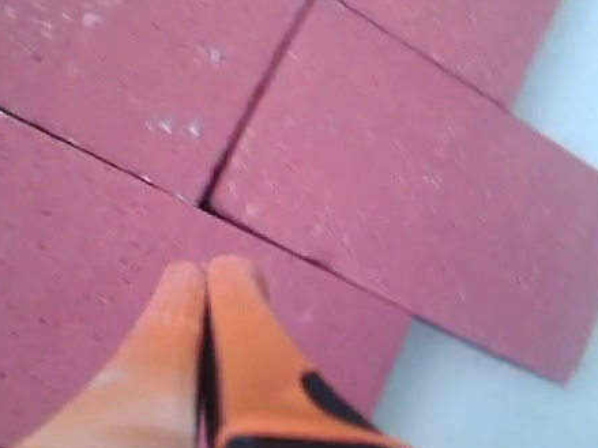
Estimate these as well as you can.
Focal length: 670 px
tool tip to the brick at (371, 165): 205 mm
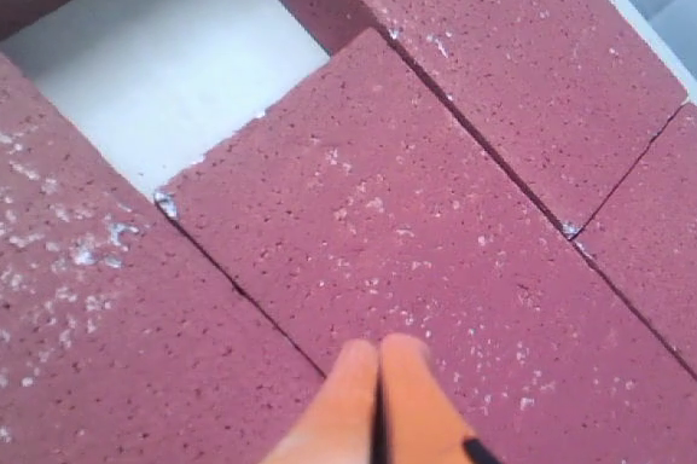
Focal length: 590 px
tool tip to the brick at (680, 238): 213 mm
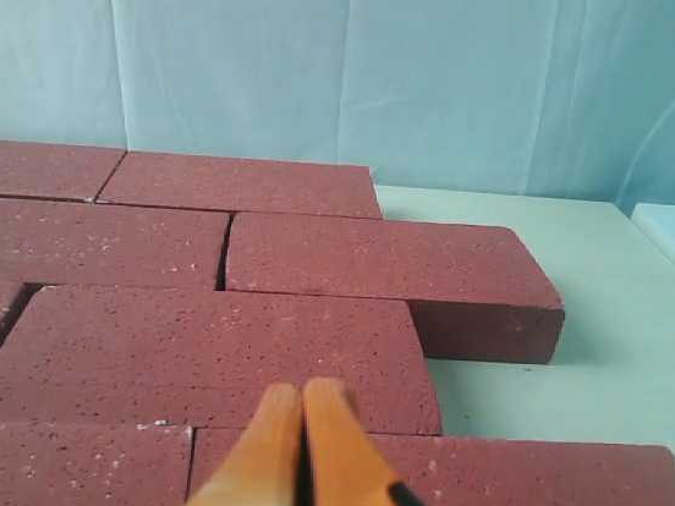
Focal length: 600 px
tool tip to the brick at (483, 300): 305 mm
